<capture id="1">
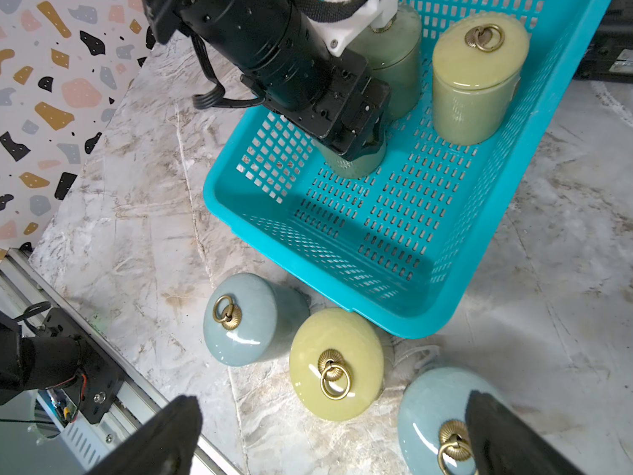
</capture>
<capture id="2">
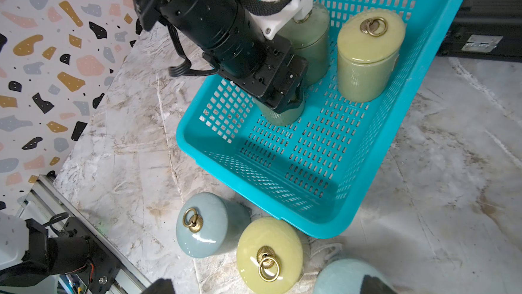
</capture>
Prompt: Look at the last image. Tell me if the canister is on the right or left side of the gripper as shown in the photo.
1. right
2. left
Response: 1

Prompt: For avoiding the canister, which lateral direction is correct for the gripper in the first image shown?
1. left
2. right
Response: 1

